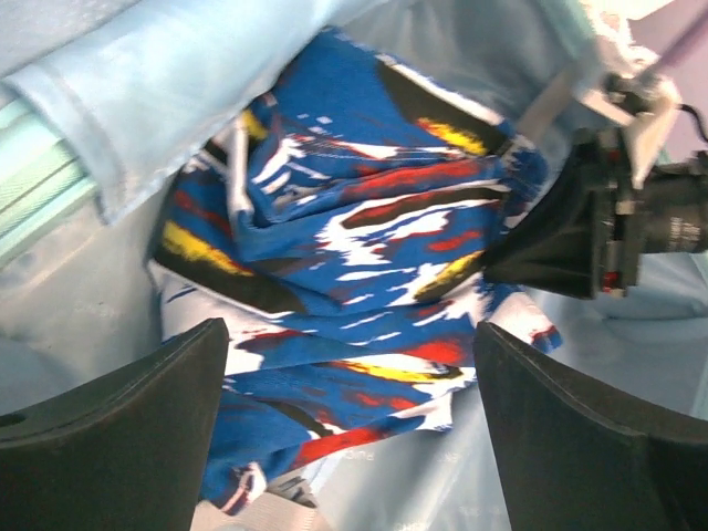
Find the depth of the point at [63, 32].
Roughly 149 millimeters
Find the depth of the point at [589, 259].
Roughly 314 millimeters
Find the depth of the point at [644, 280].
Roughly 434 millimeters
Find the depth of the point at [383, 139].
Roughly 274 millimeters
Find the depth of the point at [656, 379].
Roughly 411 millimeters
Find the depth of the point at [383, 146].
Roughly 276 millimeters
